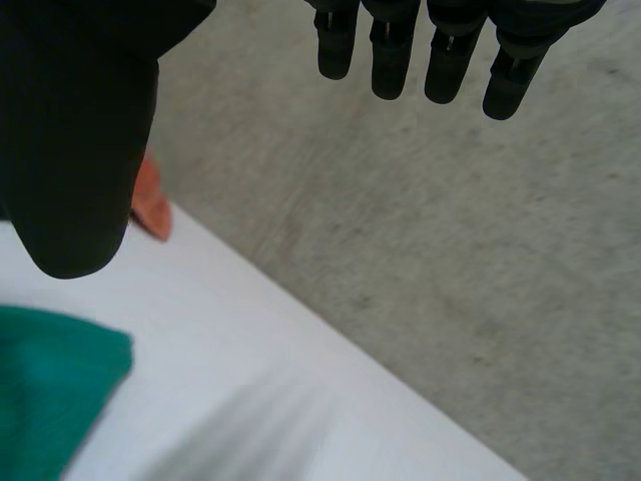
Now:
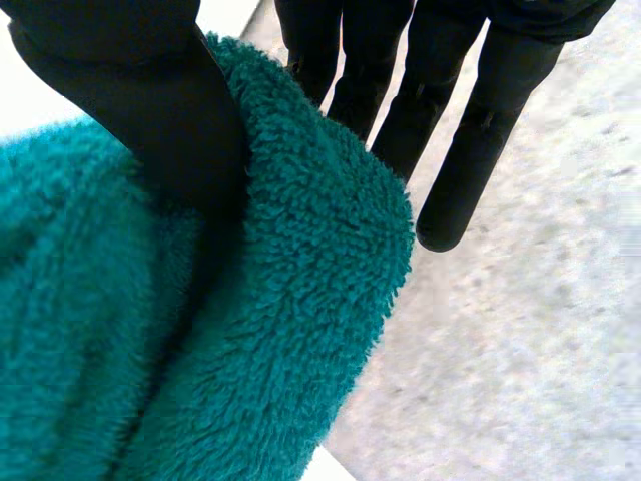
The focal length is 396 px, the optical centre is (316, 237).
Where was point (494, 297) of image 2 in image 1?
[419, 141]
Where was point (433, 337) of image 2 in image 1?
[367, 178]
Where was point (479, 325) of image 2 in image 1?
[406, 165]
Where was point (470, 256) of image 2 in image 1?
[400, 106]
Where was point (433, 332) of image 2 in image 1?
[367, 174]
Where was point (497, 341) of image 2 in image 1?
[419, 178]
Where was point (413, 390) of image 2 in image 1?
[349, 225]
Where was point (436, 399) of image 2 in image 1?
[369, 230]
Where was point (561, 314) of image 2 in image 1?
[471, 152]
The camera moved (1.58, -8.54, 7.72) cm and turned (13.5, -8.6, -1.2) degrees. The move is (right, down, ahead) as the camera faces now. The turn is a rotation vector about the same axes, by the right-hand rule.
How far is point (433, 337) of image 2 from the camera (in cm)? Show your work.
In image 1: (367, 178)
Lens distortion: small
Corrected for the turn = (367, 178) rotated by (-13.5, 8.6, 1.2) degrees = (429, 273)
Parallax in y = 273 - 337 = -64 px
Pixels from centre = 273 - 237 = 36 px
Depth = (focal length * move down - pixels from centre * move ahead) / parallax = (396 * (-8.54) - 36 * 7.72) / (-64) = (-3381.84 - 277.92) / (-64) = -3659.76 / (-64) = 57.2 cm
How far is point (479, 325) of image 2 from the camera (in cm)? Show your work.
In image 1: (406, 165)
Lens distortion: small
Corrected for the turn = (406, 165) rotated by (-13.5, 8.6, 1.2) degrees = (470, 261)
Parallax in y = 261 - 325 = -64 px
Pixels from centre = 261 - 237 = 24 px
Depth = (focal length * move down - pixels from centre * move ahead) / parallax = (396 * (-8.54) - 24 * 7.72) / (-64) = (-3381.84 - 185.28) / (-64) = -3567.12 / (-64) = 55.7 cm
